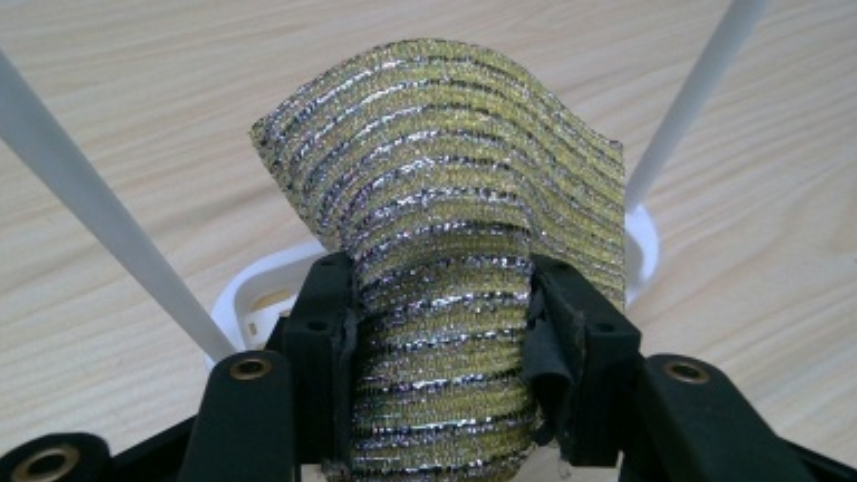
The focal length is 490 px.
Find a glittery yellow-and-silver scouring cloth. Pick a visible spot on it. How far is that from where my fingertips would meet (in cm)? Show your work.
Where the fingertips would meet: at (440, 300), depth ≈ 11.4 cm
Glittery yellow-and-silver scouring cloth: at (443, 172), depth ≈ 9.2 cm
Forward = object depth − fingertip depth = 9.2 − 11.4 = -2.2 cm
Right of the fingertips ≈ -0.1 cm
Down from the fingertips ≈ -2.6 cm
Distance = √(forward² + right² + down²) = √((-2.2)² + (-0.1)² + (-2.6)²) = 3.4 cm
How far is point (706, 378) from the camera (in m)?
0.069
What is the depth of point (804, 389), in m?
0.176
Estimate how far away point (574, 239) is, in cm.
11.0
